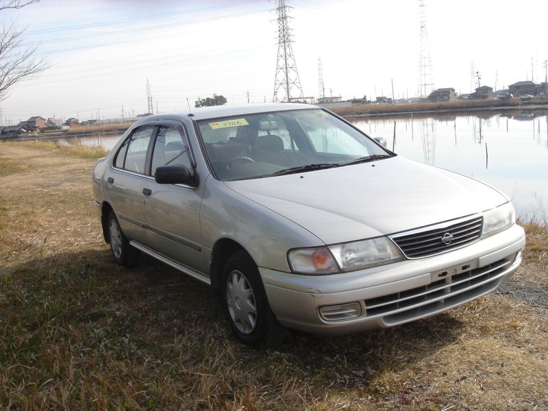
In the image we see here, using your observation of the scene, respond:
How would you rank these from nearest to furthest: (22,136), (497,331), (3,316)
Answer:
(497,331), (3,316), (22,136)

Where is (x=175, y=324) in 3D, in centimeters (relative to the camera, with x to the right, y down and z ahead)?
(-75, 90, 438)

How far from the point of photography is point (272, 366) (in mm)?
3471

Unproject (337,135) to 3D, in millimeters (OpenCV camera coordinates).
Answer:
(559, -619, 5086)

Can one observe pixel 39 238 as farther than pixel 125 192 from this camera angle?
Yes

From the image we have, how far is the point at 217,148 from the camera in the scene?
4512 mm

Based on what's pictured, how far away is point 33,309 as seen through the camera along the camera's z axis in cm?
474

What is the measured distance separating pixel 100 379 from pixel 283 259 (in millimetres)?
1257

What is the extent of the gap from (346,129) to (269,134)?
0.86m

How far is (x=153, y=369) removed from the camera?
3.58 meters

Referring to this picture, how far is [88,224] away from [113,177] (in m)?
2.97

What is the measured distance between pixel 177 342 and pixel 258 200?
1.12 meters

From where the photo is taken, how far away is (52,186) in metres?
13.6

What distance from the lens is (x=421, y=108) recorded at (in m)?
65.0

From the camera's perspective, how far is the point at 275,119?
4957 millimetres

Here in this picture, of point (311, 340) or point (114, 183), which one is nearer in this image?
point (311, 340)

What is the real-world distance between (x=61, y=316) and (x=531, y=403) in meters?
3.43

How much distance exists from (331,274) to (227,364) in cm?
94

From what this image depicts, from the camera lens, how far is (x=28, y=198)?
11.8 metres

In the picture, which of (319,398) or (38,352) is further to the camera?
(38,352)

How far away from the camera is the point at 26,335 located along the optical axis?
4.12 meters

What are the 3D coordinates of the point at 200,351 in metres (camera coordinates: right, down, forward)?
(-0.49, 0.96, 3.81)

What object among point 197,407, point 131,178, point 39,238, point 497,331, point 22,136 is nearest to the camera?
point 197,407
